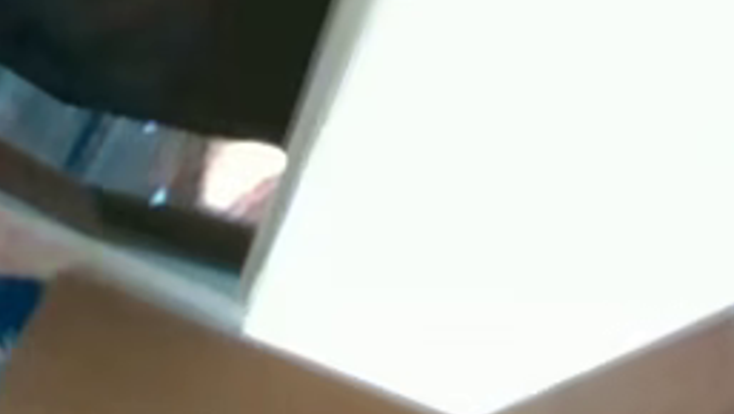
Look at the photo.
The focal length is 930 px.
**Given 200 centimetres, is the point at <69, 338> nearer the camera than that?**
yes

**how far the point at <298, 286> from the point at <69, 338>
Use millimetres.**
around 383 millimetres

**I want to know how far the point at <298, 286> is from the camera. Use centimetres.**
around 108.7 centimetres

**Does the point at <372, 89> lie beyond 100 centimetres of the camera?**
no

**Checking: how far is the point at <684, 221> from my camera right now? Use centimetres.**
around 63.2 centimetres

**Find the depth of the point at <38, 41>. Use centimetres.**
around 144.3 centimetres

